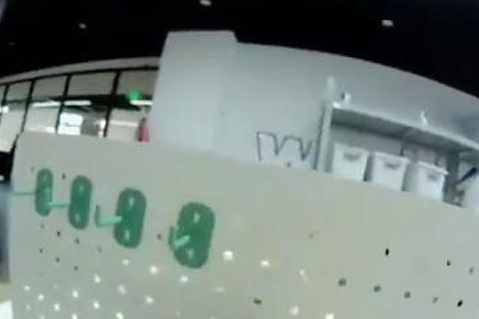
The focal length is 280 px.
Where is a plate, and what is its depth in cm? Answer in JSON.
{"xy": [410, 311], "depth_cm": 14.2}
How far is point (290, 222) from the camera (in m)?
0.169
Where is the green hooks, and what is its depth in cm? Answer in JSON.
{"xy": [194, 234], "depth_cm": 19.0}
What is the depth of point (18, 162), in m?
0.251
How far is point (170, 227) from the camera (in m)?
0.195
